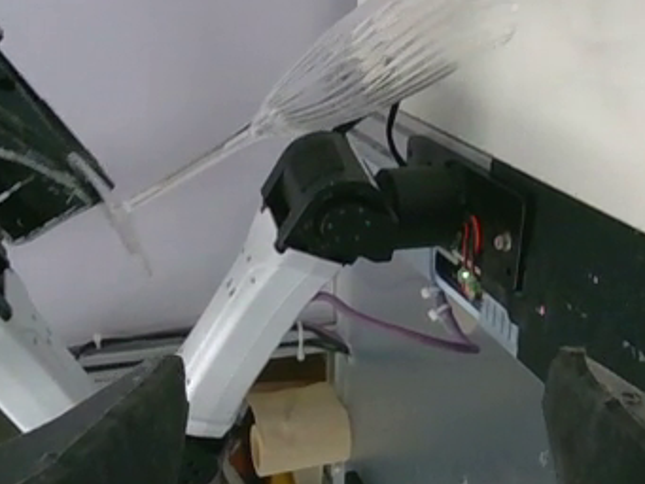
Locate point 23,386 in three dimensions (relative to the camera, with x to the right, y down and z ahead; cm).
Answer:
(-20.3, 10.0, 57.0)

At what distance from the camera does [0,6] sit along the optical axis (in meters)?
0.777

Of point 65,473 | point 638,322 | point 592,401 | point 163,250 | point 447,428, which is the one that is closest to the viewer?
point 65,473

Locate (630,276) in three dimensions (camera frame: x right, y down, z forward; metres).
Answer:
(0.171, 0.019, 0.441)

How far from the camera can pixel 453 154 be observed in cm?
64.2

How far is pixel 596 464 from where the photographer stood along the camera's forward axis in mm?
113

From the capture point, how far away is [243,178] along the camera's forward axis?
35.86 inches

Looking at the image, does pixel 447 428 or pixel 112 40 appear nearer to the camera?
pixel 447 428

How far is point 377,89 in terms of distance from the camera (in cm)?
37.3

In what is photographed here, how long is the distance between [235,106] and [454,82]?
0.317m

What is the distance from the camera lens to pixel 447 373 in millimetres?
686

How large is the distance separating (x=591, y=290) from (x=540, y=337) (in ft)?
0.215

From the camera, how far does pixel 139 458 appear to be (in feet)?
0.384

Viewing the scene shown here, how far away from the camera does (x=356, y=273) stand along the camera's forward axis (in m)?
0.891

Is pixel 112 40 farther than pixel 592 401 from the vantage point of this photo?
Yes

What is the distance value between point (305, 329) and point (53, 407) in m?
0.418

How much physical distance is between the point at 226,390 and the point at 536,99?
12.92 inches

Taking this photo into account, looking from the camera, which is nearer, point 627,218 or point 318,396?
point 627,218

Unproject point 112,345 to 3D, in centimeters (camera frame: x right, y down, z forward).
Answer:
(-23.2, 11.6, 92.5)

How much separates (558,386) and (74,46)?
29.88 inches

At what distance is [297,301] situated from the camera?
0.630 m

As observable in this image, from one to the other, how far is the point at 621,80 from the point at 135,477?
1.283 feet

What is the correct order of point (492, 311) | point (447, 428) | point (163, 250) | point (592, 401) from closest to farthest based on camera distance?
point (592, 401) < point (492, 311) < point (447, 428) < point (163, 250)
